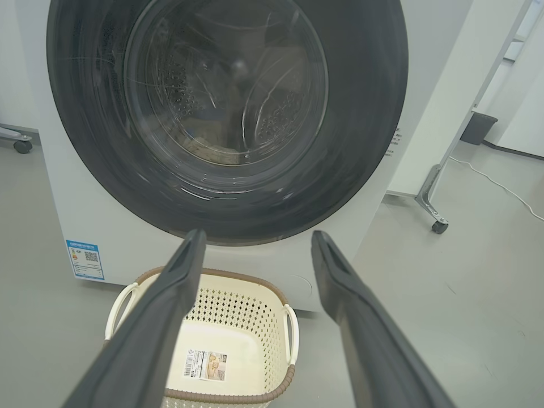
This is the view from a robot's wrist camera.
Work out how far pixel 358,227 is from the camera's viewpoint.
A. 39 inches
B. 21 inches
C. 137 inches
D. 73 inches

B. 21 inches

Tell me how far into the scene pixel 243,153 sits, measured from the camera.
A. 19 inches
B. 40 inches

A. 19 inches

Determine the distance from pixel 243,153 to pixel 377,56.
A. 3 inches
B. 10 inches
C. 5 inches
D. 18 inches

B. 10 inches

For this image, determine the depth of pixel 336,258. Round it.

3 inches

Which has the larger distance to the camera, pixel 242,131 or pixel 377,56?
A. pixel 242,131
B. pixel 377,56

A. pixel 242,131

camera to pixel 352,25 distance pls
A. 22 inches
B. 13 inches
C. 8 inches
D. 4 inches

B. 13 inches

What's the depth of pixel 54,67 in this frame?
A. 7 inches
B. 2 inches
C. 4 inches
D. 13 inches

D. 13 inches

